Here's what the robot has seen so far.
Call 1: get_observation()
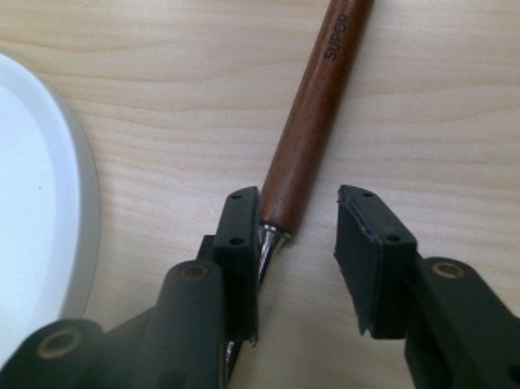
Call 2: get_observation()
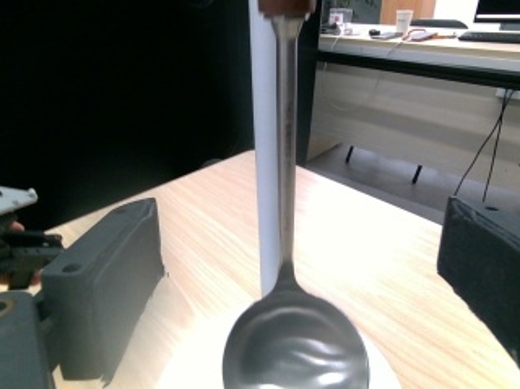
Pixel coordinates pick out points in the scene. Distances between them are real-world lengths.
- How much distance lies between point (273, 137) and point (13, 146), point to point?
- roughly 1.361 m
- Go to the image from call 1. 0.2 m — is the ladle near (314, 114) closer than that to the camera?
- Yes
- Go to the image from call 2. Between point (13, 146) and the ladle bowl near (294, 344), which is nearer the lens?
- The ladle bowl near (294, 344) is closer to the camera.
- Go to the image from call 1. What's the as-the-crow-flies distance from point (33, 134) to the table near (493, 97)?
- Around 0.188 m, point to point.
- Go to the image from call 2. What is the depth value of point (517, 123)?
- The camera is 1.195 m from point (517, 123).
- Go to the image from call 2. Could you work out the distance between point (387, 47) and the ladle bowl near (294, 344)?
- The distance is about 1.494 m.
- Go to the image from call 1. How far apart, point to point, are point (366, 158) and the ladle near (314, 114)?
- Looks like 0.027 m.
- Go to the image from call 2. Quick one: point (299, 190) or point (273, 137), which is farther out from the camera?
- point (299, 190)
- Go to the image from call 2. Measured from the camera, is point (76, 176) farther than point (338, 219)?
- Yes
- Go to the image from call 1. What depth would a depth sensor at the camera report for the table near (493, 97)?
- Depth: 0.135 m.
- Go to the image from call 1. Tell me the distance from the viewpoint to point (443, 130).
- Maybe 0.135 m.
